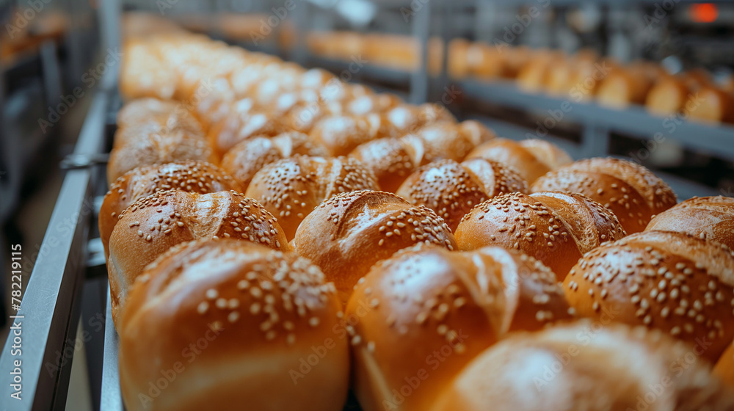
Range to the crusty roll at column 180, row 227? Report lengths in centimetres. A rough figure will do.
roughly 44 centimetres
